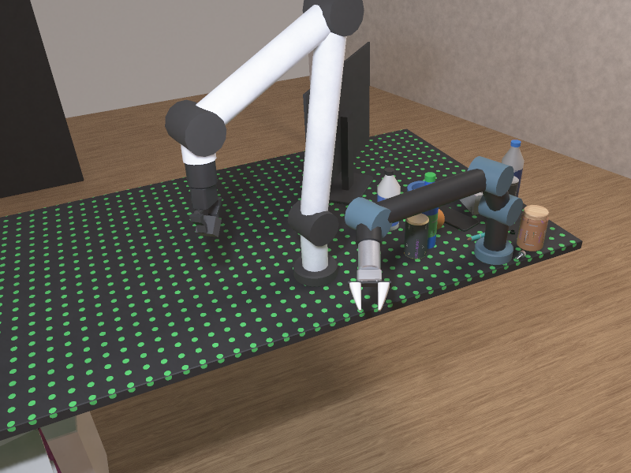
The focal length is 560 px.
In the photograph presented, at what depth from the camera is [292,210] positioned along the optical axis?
4.886 feet

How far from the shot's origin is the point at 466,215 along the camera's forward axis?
179.9 centimetres

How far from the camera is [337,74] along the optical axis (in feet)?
4.23

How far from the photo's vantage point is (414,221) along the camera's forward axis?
1.56m

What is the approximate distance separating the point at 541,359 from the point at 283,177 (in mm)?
1423

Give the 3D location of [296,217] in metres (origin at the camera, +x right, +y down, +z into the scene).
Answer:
(-0.051, -0.049, 1.472)

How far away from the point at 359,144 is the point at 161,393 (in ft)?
4.48

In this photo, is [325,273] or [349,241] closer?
[325,273]

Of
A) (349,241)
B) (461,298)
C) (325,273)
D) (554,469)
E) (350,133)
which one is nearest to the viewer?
(325,273)

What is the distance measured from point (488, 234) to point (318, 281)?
0.49m

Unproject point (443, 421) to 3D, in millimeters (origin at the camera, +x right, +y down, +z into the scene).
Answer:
(513, 740, 2245)

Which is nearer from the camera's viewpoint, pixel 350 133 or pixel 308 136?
pixel 308 136

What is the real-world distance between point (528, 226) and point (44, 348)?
1321 mm

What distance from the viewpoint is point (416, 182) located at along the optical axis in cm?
192.0

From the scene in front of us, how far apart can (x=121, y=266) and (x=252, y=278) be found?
40.5 cm

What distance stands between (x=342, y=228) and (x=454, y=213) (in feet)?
1.21

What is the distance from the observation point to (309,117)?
4.416 ft

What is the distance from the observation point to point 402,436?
86.37 inches

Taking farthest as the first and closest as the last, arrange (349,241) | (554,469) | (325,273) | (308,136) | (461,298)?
(461,298), (554,469), (349,241), (325,273), (308,136)

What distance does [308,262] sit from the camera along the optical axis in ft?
5.01

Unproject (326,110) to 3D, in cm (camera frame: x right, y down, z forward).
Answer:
(2.7, -29.6, 131.9)

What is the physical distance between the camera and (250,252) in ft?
5.55
